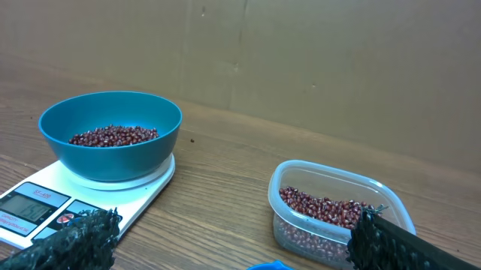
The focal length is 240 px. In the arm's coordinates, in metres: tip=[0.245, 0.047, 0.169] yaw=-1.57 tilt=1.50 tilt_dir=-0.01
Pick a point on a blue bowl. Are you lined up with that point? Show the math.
Blue bowl: pixel (124, 108)
Where the gripper would land if lowered straight down: below the picture
Gap right in the picture ≈ -0.172 m
Gap up in the picture ≈ 0.295 m
Picture right, in the arm's axes = (cos(yaw), sin(yaw)) = (cos(-1.57), sin(-1.57)) = (0.001, -1.000)
Picture up, in the arm's axes = (-sin(yaw), cos(yaw)) = (1.000, 0.001)
Move = gap right × picture right + gap up × picture up = -0.172 × (0.001, -1.000) + 0.295 × (1.000, 0.001) = (0.295, 0.172) m
Goal = tip + move = (0.245, 0.047) + (0.295, 0.172) = (0.540, 0.219) m
Length of the move = √(0.295² + 0.172²) = 0.341 m
Lined up (within 0.02 m)? 0.341 ≥ 0.02, so no
